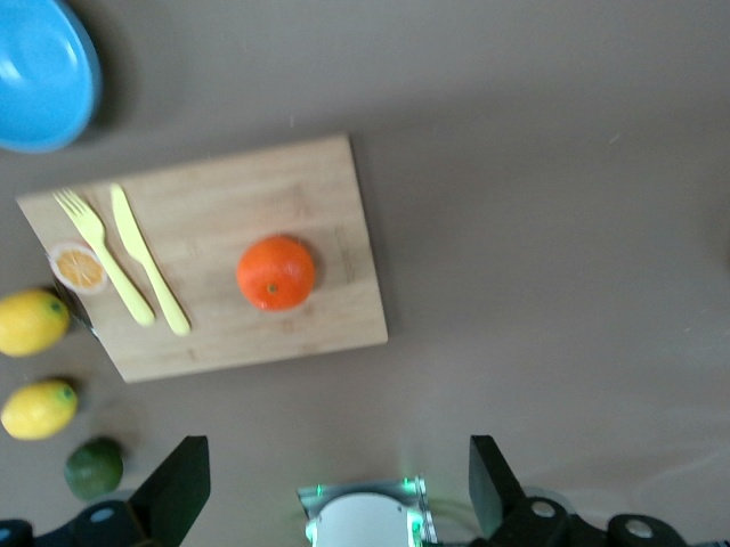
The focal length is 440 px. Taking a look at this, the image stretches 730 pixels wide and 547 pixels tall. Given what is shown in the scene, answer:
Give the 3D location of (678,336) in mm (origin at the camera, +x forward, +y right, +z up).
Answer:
(537, 379, -71)

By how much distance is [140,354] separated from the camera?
1.711ft

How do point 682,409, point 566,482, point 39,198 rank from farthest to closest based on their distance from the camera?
1. point 566,482
2. point 682,409
3. point 39,198

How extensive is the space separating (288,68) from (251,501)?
614mm

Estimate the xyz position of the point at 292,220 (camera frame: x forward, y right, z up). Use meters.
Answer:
(0.443, -0.076, 0.058)

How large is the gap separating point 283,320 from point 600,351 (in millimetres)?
389

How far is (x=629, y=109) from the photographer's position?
408mm

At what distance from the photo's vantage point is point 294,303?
1.427 feet

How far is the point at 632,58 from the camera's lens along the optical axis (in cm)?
38.8

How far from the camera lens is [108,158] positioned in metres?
0.42

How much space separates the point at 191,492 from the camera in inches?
5.30

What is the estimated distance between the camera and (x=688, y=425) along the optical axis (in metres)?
0.61

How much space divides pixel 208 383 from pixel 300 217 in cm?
26.5

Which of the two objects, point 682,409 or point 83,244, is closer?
point 83,244

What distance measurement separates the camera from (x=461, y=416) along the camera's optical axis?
59.5 centimetres

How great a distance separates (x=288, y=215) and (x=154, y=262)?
0.15 meters

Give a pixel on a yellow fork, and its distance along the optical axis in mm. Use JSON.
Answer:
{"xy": [96, 245], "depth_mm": 443}

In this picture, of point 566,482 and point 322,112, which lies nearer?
point 322,112
